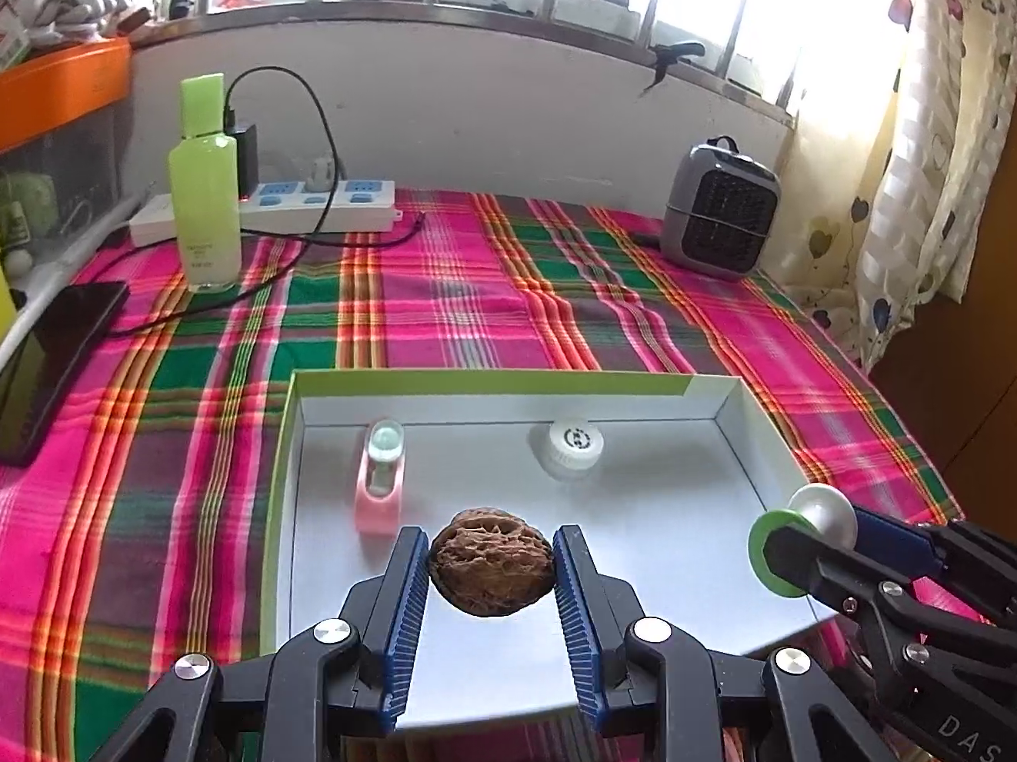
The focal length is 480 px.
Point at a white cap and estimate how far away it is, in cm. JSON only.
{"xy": [572, 447], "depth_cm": 21.1}
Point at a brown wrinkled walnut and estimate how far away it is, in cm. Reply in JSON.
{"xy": [491, 564], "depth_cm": 10.7}
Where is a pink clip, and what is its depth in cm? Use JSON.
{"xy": [380, 474], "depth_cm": 18.5}
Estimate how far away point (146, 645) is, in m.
0.131
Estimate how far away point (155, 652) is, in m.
0.131
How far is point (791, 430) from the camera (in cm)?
28.2
